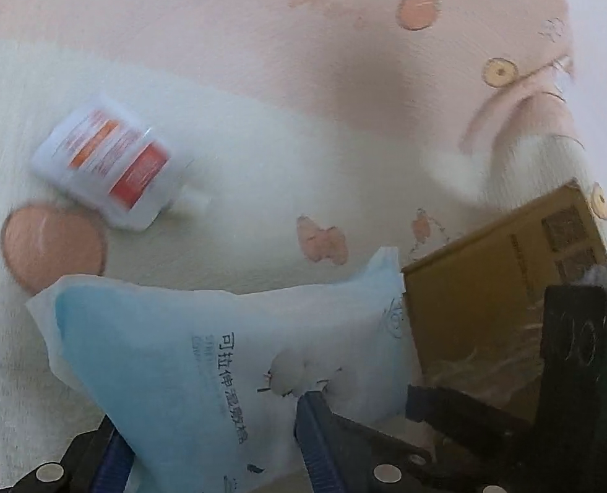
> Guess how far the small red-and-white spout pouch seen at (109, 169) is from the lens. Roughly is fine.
185 mm
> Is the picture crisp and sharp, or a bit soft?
The picture is a bit soft and hazy, with little fine detail.
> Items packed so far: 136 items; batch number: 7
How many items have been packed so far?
So far, 136 items have been packed.
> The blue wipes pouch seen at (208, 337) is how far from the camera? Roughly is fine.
105 mm
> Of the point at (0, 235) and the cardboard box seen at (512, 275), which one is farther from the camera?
the cardboard box seen at (512, 275)
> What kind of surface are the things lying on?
They are lying on a soft-looking pink and cream fabric with a printed pattern.
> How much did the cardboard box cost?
The photo doesn't show what the box cost, so I can't tell.
